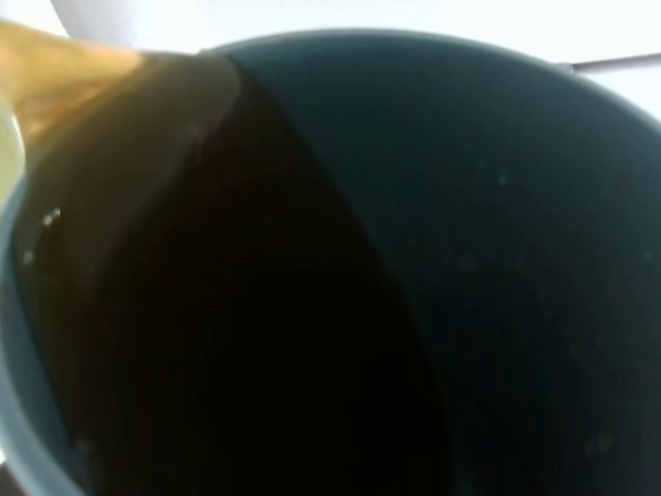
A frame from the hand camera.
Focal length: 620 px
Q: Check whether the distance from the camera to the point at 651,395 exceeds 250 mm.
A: no
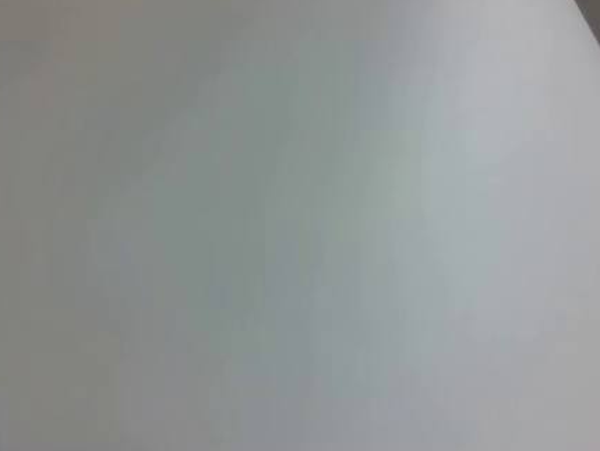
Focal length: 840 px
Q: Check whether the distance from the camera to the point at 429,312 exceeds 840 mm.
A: no
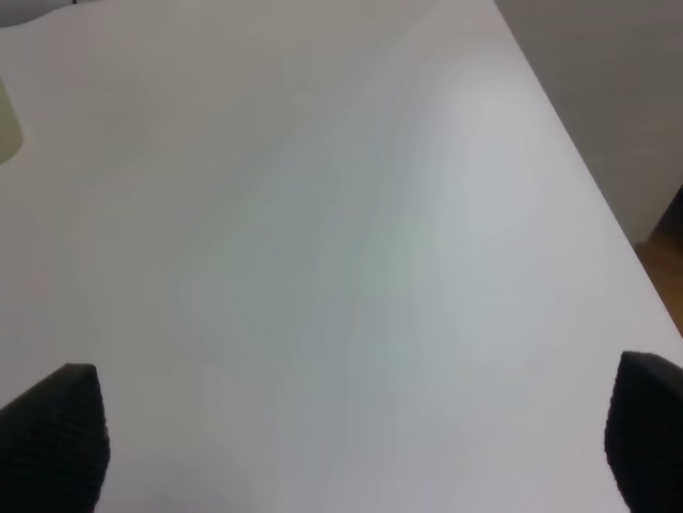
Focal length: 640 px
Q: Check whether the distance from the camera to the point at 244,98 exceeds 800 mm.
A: no
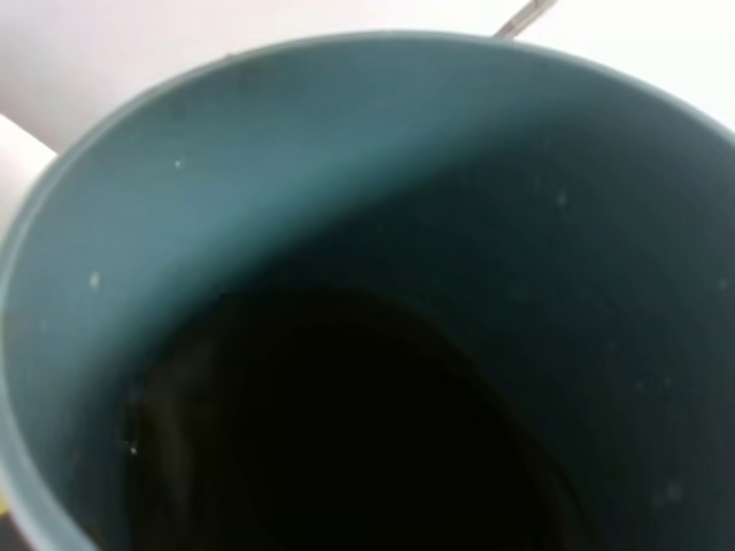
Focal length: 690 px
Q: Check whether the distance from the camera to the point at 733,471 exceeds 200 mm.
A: no
